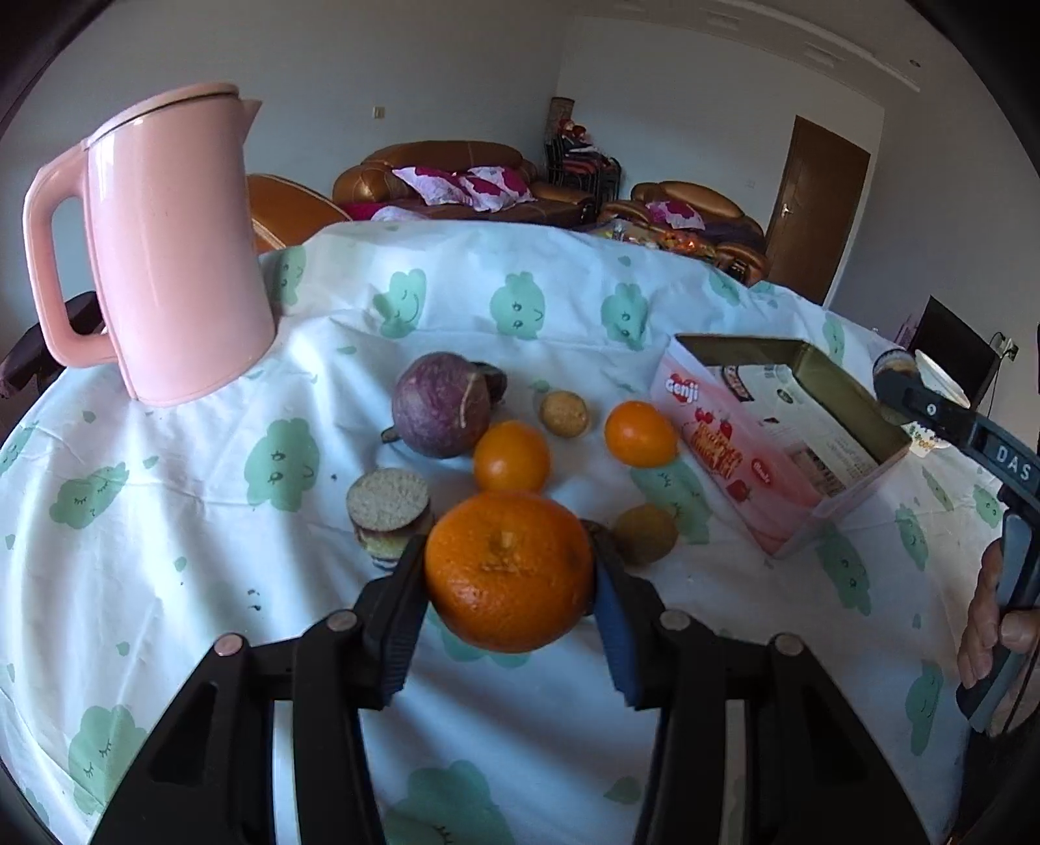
How wide does the hand have to open to take the orange at pixel (507, 558), in centimetres? No need to be exact. 4 centimeters
